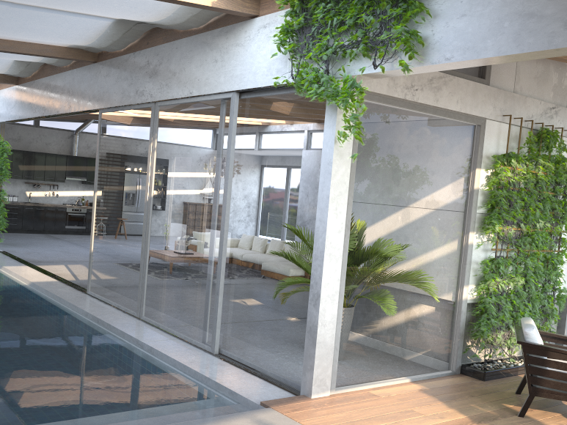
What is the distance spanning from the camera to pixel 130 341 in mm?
7294

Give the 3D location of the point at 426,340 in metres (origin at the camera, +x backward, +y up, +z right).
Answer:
(-6.41, -1.27, 1.42)

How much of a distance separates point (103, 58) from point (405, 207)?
5605 millimetres

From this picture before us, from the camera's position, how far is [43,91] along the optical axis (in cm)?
1171

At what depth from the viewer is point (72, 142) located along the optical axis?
762 inches

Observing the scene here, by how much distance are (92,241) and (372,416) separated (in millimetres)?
5795

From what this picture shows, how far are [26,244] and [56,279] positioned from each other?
212 inches

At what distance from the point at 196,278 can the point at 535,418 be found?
368 cm

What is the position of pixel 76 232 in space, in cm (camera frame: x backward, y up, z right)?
(-1905, -59, -605)

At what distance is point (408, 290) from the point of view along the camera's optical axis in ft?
20.3

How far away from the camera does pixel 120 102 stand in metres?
8.95

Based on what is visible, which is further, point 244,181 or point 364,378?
point 244,181

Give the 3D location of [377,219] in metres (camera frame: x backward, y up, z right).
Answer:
(-5.86, -0.06, 0.85)

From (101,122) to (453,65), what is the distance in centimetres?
626

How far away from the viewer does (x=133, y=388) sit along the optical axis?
18.4ft

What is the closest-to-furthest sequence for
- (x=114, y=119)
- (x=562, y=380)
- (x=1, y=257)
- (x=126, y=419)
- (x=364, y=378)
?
1. (x=126, y=419)
2. (x=562, y=380)
3. (x=364, y=378)
4. (x=114, y=119)
5. (x=1, y=257)

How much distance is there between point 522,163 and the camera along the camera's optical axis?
6762 millimetres

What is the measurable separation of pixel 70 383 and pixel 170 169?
9.68 feet

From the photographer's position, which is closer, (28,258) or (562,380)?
(562,380)

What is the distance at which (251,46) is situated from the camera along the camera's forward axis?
21.2 ft

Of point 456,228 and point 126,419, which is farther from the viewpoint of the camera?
point 456,228

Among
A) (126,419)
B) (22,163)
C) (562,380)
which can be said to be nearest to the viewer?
(126,419)

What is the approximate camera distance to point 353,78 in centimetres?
538
